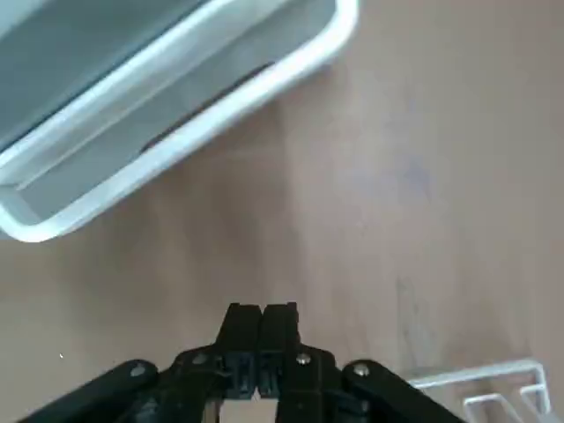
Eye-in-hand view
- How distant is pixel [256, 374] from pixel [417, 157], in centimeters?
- 32.7 cm.
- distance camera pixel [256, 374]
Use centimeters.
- 10.7 cm.
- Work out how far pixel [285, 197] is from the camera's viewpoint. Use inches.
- 15.3 in.
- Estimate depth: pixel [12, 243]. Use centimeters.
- 42.3 cm.
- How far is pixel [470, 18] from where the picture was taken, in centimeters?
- 34.8 cm.
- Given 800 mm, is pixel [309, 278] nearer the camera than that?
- Yes.
